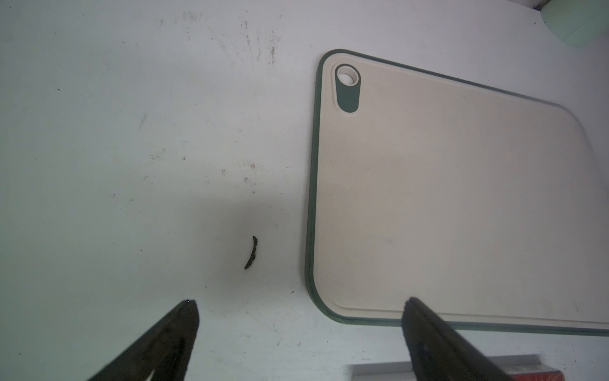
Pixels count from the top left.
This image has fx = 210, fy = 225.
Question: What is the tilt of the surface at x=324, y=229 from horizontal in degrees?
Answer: 2

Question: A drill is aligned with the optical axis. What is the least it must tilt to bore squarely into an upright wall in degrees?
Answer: 69

